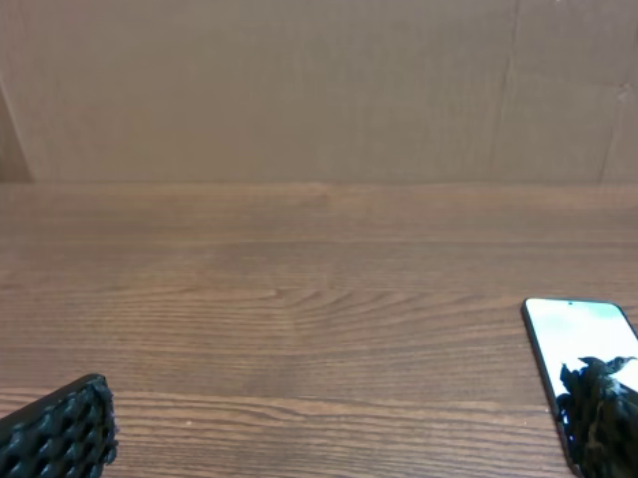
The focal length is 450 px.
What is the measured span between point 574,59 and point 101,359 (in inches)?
23.33

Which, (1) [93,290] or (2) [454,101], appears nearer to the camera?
(1) [93,290]

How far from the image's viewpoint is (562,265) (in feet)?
1.379

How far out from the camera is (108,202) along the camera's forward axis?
0.596 m

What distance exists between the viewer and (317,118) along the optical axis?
0.583 metres

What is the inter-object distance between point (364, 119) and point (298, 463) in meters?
0.435

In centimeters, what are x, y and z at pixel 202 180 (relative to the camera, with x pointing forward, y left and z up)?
(64.0, 16.6, 8.3)

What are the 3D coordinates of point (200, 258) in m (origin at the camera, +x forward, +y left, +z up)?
(0.464, 0.123, -0.021)

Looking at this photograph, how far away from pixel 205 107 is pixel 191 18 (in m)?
0.106

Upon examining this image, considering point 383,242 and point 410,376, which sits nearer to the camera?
point 410,376

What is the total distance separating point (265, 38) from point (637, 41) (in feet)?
1.438

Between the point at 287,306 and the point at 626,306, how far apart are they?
0.942 ft

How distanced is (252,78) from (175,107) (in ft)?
0.368

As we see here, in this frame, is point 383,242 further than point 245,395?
Yes

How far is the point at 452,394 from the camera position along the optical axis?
298 millimetres

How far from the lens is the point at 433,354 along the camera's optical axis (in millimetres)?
330

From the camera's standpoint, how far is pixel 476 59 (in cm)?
53.2

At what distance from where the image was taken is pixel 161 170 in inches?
25.10

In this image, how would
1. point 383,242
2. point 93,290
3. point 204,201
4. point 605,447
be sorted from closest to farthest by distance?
point 605,447 → point 93,290 → point 383,242 → point 204,201

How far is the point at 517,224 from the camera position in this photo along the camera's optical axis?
0.493 meters

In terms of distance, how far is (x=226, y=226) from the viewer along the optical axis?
0.522 meters

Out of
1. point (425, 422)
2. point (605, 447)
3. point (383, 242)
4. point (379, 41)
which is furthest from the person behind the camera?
point (379, 41)

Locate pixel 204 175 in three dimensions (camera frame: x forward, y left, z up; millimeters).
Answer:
(636, 163, 90)
